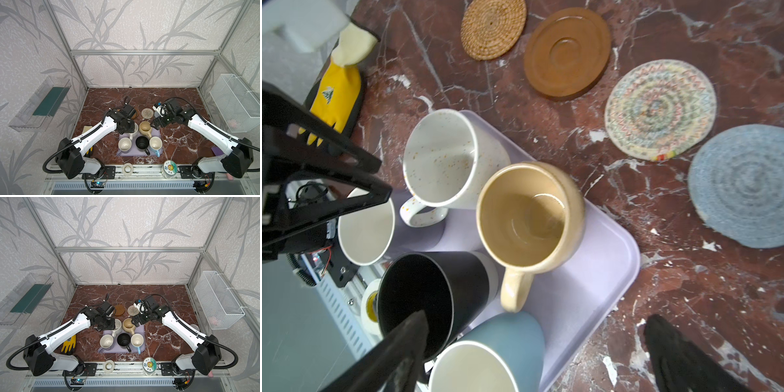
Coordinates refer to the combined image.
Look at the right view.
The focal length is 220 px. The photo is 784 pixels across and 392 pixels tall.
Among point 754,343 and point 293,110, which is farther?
point 754,343

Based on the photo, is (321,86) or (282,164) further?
(321,86)

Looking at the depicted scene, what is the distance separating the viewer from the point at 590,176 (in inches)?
10.21

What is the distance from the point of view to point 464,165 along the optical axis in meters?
0.31

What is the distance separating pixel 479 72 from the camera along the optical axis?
333mm

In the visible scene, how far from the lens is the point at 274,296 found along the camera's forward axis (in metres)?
0.45

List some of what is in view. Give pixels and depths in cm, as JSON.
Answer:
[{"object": "red marble counter", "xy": [735, 52], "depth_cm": 21.9}]

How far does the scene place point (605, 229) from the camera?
243 mm

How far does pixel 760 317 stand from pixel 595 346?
6.07 inches

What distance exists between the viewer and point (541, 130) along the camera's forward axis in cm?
28.7

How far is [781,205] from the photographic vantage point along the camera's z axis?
18.9 cm

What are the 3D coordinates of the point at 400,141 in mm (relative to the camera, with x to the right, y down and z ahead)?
(-201, -83, 375)

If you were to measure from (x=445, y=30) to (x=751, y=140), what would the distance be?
0.43m

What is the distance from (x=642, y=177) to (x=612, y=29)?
175 mm

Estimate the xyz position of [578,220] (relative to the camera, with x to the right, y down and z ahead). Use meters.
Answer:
(0.046, 0.019, 0.182)

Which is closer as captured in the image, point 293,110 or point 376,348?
point 376,348

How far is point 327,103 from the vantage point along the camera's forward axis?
0.41m

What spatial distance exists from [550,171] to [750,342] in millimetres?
236
